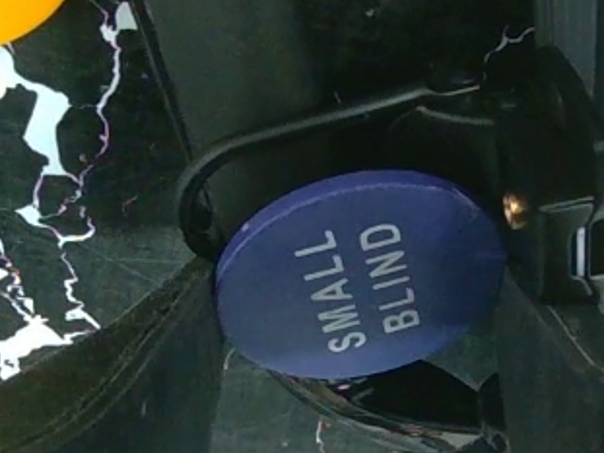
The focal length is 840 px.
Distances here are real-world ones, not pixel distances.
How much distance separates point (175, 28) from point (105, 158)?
0.139 feet

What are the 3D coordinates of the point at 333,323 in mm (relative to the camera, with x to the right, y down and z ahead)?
(5, 16, 142)

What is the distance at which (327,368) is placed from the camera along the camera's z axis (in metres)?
0.150

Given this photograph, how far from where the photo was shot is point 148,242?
167mm

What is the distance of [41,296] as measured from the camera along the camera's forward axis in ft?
0.571

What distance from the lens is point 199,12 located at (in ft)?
0.376

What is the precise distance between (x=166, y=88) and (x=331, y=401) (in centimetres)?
6.9

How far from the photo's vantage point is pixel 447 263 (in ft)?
0.443

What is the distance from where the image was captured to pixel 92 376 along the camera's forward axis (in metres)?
0.094

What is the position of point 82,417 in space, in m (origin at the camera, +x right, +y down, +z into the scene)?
(-0.020, 0.017, 0.081)

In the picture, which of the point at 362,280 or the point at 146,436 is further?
the point at 362,280

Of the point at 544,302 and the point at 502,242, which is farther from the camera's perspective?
the point at 502,242

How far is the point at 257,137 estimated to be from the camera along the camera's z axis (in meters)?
0.123

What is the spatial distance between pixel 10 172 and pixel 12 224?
0.48 inches

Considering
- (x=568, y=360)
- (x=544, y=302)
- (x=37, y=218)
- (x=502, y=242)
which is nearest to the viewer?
(x=568, y=360)

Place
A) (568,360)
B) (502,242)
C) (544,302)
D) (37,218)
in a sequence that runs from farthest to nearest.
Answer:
(37,218) > (502,242) > (544,302) > (568,360)

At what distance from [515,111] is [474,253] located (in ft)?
0.087

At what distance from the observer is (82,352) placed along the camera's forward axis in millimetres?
102

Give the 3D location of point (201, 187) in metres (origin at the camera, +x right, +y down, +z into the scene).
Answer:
(-0.015, -0.006, 0.130)

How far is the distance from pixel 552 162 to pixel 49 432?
0.222 ft

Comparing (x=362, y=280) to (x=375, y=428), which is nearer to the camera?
(x=362, y=280)

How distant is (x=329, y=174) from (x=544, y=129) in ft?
0.111

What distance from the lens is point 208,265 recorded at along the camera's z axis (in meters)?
0.135
